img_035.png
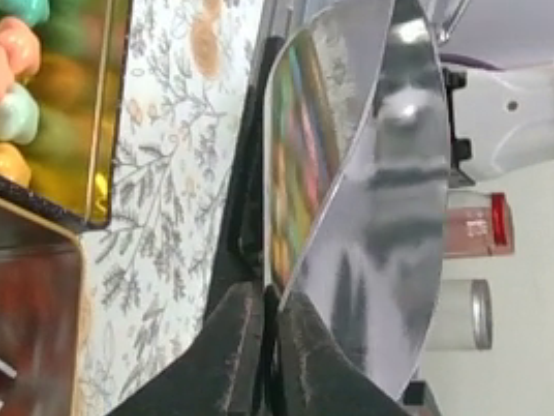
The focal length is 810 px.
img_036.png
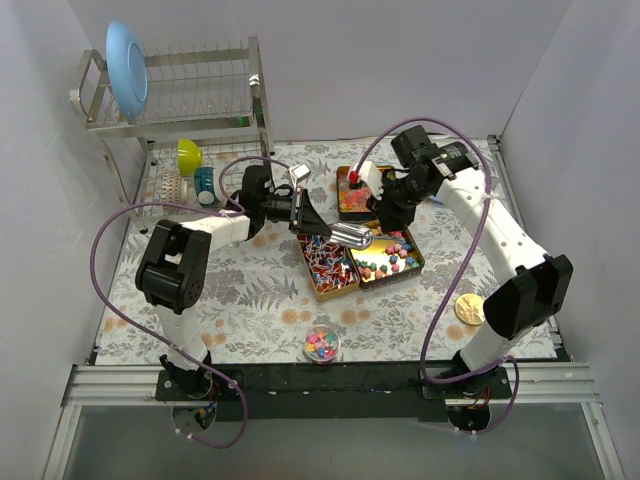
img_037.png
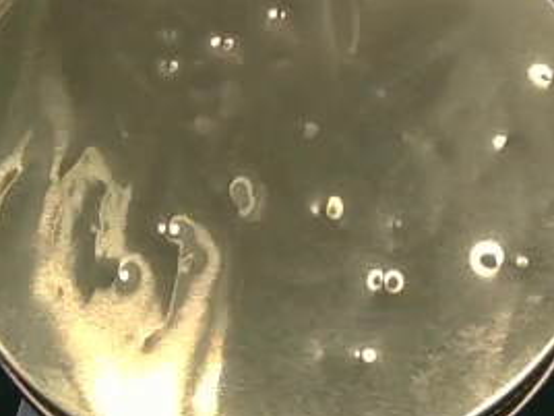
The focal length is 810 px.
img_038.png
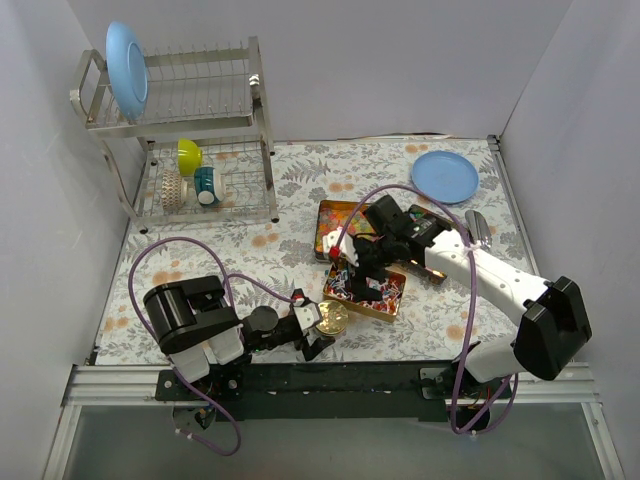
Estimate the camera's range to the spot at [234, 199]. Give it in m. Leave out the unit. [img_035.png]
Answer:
0.535
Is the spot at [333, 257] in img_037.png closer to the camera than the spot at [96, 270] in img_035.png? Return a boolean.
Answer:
True
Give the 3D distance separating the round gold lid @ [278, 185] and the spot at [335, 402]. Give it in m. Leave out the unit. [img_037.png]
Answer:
0.026
